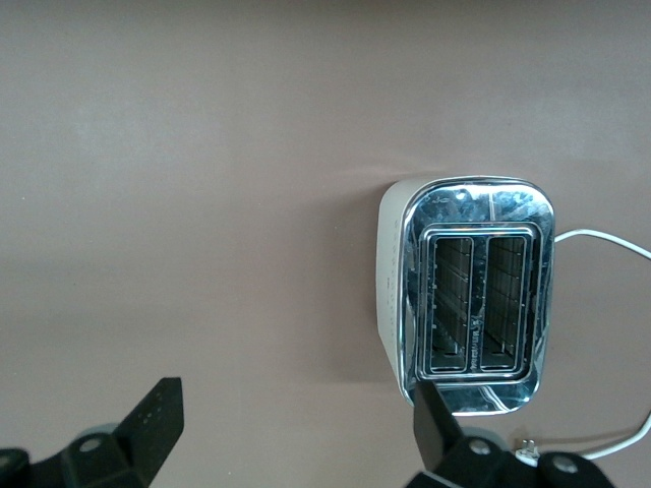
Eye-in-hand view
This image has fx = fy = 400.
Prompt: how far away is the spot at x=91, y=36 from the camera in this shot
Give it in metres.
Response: 0.503

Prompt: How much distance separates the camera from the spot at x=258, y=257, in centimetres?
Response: 55.8

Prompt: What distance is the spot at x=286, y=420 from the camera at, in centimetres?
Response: 60.3

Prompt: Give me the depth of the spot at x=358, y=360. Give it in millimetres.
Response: 589

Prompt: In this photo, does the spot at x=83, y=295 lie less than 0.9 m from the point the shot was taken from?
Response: yes

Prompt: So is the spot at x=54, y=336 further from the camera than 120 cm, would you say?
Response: no

